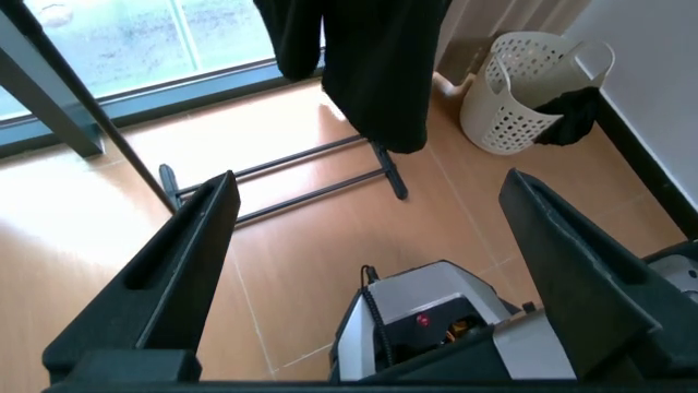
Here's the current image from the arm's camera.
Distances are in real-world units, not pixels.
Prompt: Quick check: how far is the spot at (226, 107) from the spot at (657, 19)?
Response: approximately 1.71 meters

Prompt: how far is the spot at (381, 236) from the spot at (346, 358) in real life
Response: approximately 0.48 meters

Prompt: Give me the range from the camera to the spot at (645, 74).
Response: approximately 1.45 meters

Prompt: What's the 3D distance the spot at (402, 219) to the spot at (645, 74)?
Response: approximately 1.19 meters

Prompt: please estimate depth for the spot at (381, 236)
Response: approximately 1.30 meters

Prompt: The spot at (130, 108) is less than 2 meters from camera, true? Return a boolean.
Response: true

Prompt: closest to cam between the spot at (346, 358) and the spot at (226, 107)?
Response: the spot at (346, 358)

